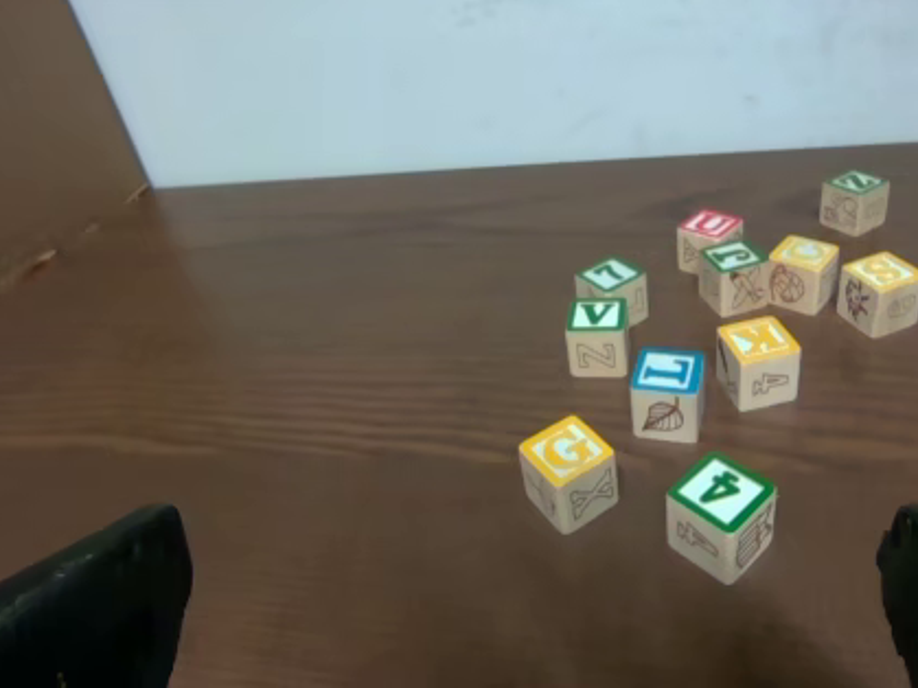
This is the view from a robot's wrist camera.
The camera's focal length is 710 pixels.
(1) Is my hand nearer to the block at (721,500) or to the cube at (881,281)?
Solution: the block
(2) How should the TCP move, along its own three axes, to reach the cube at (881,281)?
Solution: 0.180 m right, 0.081 m down, 0.257 m forward
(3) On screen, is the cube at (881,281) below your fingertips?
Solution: no
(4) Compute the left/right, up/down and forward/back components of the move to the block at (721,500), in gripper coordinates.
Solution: 0.071 m right, 0.110 m down, 0.130 m forward
